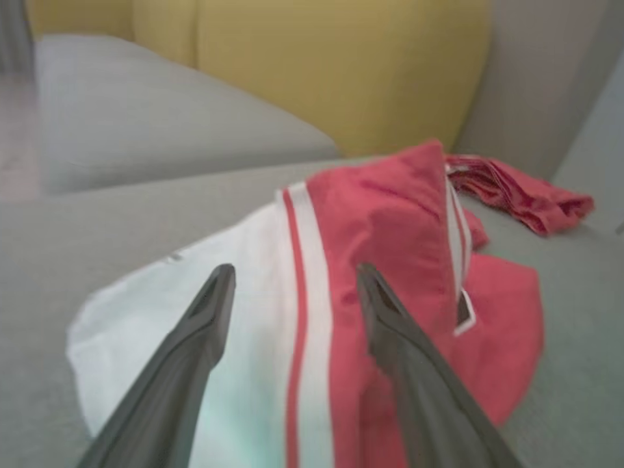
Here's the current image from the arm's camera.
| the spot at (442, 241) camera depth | 12.3 cm. |
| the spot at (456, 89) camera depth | 74.7 cm. |
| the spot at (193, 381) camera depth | 6.7 cm. |
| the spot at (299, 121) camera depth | 78.8 cm. |
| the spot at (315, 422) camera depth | 8.8 cm. |
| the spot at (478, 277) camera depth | 21.0 cm. |
